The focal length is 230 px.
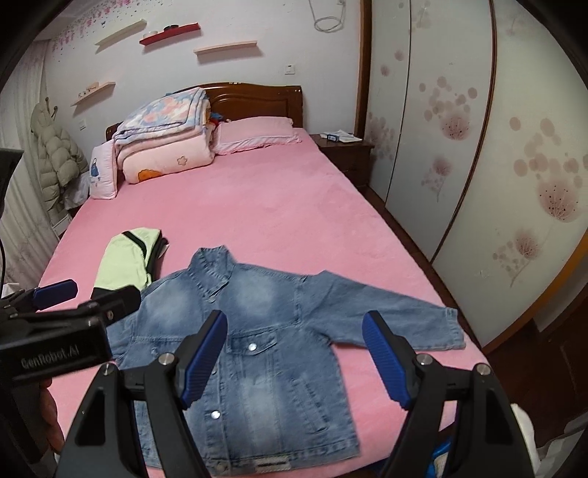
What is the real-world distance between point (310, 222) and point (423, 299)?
1.579ft

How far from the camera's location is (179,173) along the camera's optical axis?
4.046 feet

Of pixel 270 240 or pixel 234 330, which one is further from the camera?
pixel 270 240

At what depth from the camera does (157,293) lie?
574mm

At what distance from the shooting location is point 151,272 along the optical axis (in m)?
0.618

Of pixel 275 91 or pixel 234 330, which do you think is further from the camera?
pixel 275 91

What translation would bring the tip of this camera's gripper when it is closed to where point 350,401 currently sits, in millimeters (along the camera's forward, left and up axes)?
(256, -115, -269)

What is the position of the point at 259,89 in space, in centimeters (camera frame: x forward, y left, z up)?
(146.8, 28.7, 134.7)

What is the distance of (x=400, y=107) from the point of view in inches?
50.83

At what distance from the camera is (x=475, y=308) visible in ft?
3.205

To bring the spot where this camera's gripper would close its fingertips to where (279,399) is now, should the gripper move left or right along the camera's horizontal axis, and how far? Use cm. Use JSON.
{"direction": "left", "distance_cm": 3.2}

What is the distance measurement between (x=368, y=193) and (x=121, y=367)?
2222 millimetres

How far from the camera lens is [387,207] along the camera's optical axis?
1.849 metres

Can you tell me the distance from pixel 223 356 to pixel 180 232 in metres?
0.553

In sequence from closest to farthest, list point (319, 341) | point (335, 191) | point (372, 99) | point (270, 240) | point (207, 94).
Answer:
point (319, 341), point (270, 240), point (335, 191), point (207, 94), point (372, 99)

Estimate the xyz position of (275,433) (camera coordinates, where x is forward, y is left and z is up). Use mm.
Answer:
(333, 38, -347)

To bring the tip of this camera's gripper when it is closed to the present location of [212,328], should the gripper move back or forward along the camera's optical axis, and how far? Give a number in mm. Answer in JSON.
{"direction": "back", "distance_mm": 23}

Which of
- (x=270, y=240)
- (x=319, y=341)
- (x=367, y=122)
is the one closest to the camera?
(x=319, y=341)

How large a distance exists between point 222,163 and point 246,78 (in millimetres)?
900

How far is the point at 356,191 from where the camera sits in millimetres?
1015

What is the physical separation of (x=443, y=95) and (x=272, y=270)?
1365 millimetres

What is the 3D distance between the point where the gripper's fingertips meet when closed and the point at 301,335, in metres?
0.394

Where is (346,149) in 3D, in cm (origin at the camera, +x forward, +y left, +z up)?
(167.0, -42.5, 85.1)

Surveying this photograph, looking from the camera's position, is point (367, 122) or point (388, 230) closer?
point (388, 230)

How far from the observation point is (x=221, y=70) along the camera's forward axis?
133.0 centimetres

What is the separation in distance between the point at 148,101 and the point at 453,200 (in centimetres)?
241.0

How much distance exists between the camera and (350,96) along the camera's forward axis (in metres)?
1.723
